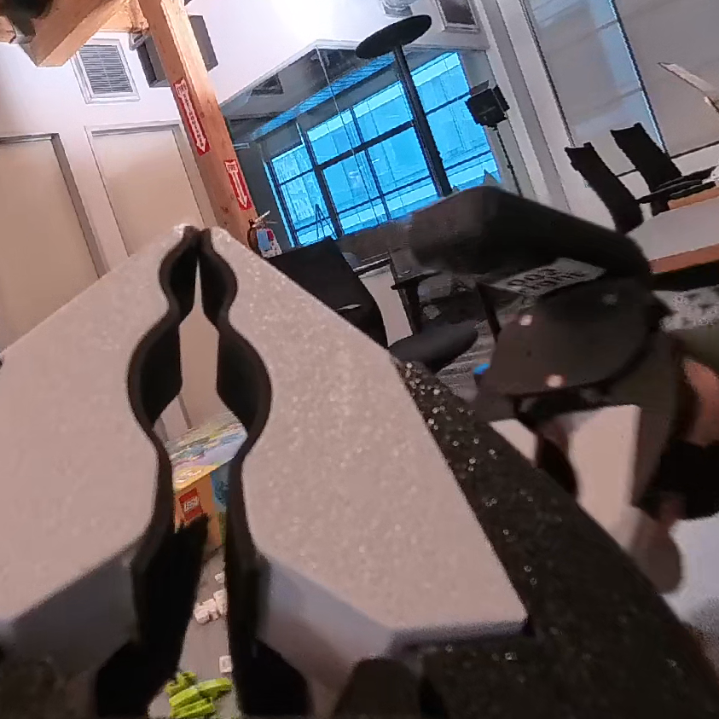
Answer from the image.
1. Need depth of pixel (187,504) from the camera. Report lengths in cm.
55.3 cm
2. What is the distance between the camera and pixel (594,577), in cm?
7.8 cm
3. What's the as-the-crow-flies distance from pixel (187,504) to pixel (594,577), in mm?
513 mm
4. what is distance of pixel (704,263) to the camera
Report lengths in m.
1.622 m
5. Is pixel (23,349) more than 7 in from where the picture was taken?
no
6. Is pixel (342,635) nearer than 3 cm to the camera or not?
no
